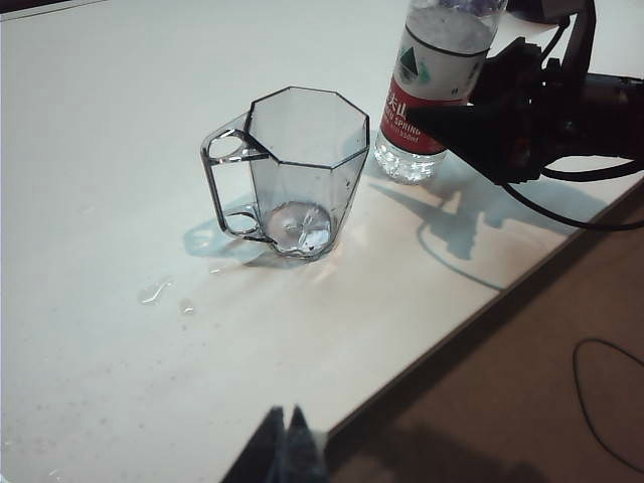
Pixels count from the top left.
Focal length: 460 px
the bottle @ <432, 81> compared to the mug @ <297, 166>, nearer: mug
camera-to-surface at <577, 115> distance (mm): 313
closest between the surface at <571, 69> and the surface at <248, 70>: surface at <571, 69>
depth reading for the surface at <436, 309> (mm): 335
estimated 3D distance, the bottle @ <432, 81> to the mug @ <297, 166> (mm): 132
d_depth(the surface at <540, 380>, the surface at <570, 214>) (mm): 553
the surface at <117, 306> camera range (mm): 309
